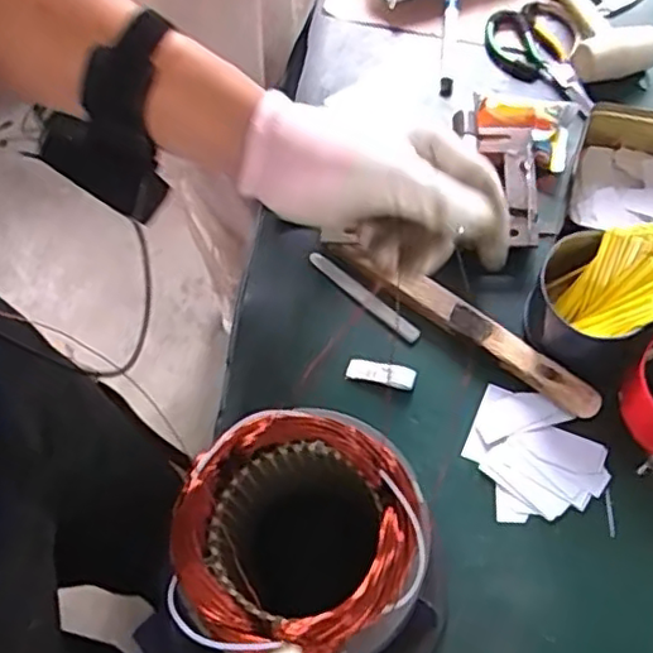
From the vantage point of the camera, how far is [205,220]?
3.634ft

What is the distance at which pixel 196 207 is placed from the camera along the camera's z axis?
1.081 m

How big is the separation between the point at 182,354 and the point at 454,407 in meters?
1.040

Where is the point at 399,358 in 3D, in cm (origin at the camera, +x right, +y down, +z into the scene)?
(6.6, 2.8, 65.1)

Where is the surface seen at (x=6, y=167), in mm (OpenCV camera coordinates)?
(-803, -400, 1897)

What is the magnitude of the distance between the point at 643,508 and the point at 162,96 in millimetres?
473

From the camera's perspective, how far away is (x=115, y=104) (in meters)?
0.406

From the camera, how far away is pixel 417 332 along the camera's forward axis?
66.4cm

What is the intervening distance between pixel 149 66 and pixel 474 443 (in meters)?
0.390

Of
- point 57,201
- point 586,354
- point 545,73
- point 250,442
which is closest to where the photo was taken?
point 250,442

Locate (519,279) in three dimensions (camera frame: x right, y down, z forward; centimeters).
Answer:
(18.0, -4.4, 67.6)

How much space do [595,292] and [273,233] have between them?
1.003 ft

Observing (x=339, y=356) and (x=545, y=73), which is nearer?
(x=339, y=356)

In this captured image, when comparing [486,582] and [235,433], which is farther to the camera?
[486,582]

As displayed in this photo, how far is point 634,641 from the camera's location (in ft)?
1.736

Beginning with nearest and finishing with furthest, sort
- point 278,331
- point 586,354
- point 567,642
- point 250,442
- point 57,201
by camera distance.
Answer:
1. point 250,442
2. point 567,642
3. point 586,354
4. point 278,331
5. point 57,201

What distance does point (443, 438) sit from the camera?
61.8cm

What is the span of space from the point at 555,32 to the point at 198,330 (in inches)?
39.33

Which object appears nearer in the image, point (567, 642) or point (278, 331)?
point (567, 642)

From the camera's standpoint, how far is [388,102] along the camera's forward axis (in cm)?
83.9

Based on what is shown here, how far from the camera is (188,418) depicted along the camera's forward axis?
5.103ft

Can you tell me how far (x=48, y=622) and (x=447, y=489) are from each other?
32.9cm

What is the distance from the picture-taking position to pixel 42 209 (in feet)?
6.016
